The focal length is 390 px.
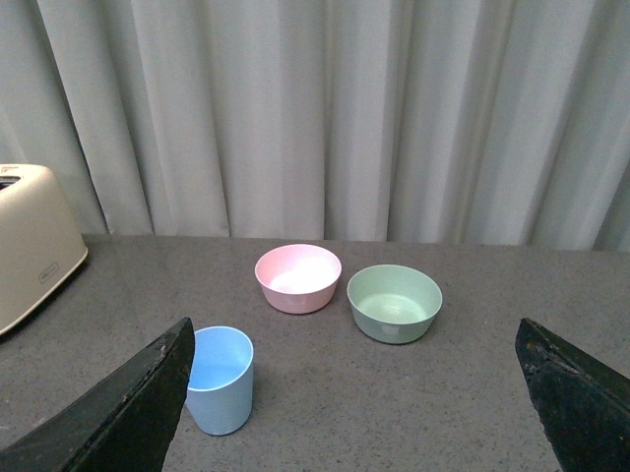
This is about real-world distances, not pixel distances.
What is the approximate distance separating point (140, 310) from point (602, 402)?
22.13 inches

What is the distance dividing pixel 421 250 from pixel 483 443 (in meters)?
0.358

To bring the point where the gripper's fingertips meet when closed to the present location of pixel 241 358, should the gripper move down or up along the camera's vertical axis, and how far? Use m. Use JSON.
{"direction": "down", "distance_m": 0.097}

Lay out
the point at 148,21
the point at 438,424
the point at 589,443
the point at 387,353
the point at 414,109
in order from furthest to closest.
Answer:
the point at 414,109 > the point at 148,21 > the point at 387,353 > the point at 438,424 > the point at 589,443

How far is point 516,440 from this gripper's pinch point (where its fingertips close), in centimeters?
37.2

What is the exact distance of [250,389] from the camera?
377 mm

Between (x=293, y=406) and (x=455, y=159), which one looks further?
(x=455, y=159)

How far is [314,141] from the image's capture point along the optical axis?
0.618 m

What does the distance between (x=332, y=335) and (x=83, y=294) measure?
0.376 meters

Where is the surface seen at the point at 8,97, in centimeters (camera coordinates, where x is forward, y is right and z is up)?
(57.9, -45.8, 21.4)

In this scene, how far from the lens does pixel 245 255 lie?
2.184 ft

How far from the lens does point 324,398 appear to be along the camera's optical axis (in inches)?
16.39

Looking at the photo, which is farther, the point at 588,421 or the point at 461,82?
the point at 461,82

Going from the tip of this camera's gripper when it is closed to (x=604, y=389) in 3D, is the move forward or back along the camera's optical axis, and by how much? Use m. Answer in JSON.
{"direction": "back", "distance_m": 0.028}

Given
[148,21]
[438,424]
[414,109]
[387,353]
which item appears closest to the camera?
[438,424]

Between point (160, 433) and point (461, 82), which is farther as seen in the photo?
point (461, 82)

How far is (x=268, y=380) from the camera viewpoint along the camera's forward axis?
43.7 cm

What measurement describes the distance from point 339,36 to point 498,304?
1.458 ft

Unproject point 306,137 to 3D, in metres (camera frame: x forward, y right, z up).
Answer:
(0.609, -0.014, 0.161)

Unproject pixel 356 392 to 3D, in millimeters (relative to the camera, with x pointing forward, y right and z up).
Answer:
(422, 45, -164)

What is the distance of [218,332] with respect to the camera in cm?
39.6

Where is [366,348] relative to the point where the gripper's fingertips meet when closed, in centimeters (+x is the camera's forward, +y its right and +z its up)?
(37.7, 5.4, -10.9)

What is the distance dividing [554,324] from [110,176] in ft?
2.321

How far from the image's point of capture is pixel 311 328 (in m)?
0.509

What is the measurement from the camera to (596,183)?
24.76 inches

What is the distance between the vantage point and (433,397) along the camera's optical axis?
1.364ft

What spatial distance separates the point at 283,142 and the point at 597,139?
1.612 ft
